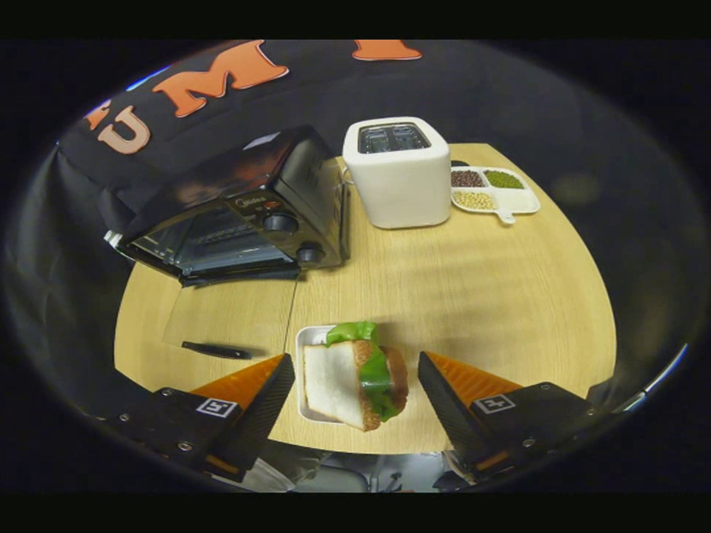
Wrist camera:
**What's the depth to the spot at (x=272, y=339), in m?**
Looks like 0.319 meters.

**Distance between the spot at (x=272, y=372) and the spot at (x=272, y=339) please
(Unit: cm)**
Somewhere around 21.9 centimeters.

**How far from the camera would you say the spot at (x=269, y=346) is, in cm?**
It's roughly 31.3 centimeters from the lens.

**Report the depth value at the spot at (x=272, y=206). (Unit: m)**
The spot at (x=272, y=206) sits about 0.207 meters away.

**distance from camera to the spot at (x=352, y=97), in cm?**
45.7 centimeters or so.

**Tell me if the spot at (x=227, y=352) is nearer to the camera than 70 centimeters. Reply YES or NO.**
YES

